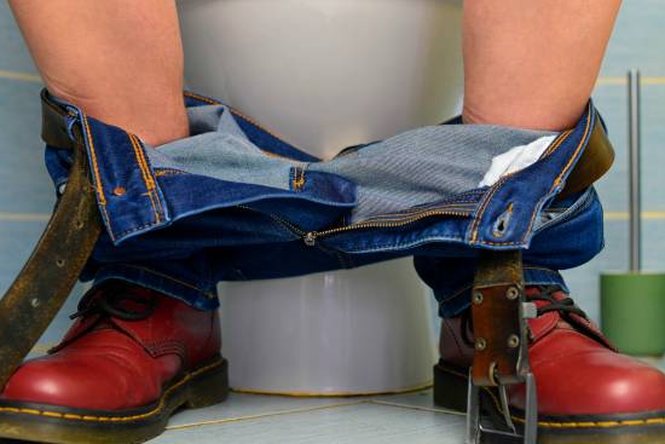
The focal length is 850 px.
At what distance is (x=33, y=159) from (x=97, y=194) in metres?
0.71

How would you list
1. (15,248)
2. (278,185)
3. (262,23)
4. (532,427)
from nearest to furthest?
1. (532,427)
2. (278,185)
3. (262,23)
4. (15,248)

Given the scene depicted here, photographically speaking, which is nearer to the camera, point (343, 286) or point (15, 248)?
point (343, 286)

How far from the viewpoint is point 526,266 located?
0.72 metres

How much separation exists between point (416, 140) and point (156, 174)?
0.23m

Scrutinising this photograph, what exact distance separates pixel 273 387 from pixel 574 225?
38 cm

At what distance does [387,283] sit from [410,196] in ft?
0.73

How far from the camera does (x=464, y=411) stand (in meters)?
0.80

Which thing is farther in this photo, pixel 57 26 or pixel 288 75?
pixel 288 75

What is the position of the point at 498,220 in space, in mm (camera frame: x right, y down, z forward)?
(122, -1, 627)

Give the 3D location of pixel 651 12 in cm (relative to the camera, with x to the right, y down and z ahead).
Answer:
(55, -36, 148)

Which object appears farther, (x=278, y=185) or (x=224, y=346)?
(x=224, y=346)

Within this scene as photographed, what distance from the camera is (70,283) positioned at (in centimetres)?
64

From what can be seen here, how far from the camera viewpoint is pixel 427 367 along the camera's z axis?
0.97 metres

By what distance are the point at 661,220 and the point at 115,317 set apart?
109 centimetres

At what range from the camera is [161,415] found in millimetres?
702

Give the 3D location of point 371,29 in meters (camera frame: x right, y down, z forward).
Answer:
(0.04, -0.20, 0.87)

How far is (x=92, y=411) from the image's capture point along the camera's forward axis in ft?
2.03

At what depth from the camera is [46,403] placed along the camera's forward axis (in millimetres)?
602

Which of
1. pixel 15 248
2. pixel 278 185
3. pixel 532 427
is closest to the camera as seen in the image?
pixel 532 427

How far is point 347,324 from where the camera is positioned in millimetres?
923

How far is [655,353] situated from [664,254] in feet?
0.74

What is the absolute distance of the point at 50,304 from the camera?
2.07 ft
